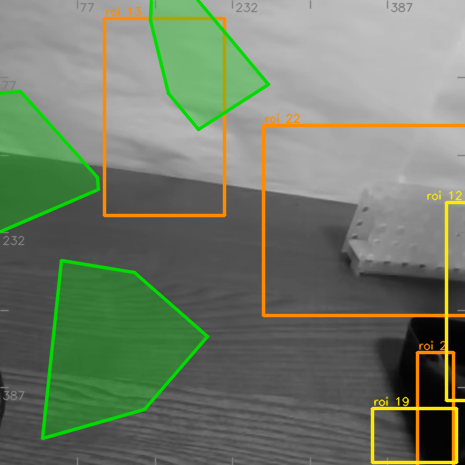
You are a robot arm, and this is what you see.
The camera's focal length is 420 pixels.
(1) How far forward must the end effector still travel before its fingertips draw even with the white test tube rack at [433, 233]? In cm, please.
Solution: 35.5 centimetres forward.
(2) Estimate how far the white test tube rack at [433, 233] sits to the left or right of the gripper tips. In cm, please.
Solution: 22.9 centimetres right to line up with the white test tube rack at [433, 233].
